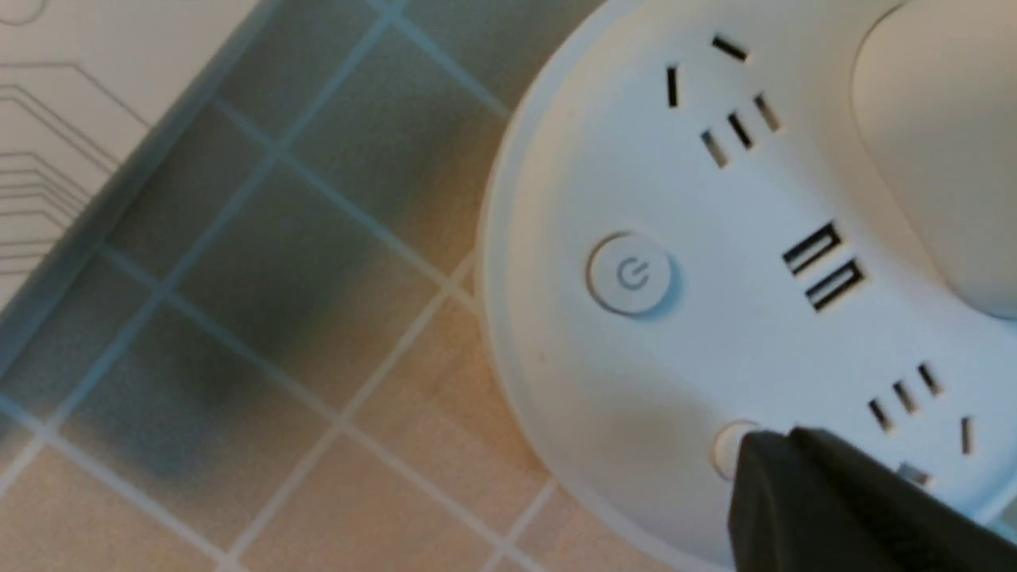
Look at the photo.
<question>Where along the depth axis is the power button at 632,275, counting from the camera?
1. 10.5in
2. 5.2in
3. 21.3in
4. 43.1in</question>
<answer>2.</answer>
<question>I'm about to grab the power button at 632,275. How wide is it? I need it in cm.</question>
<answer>1.6cm</answer>
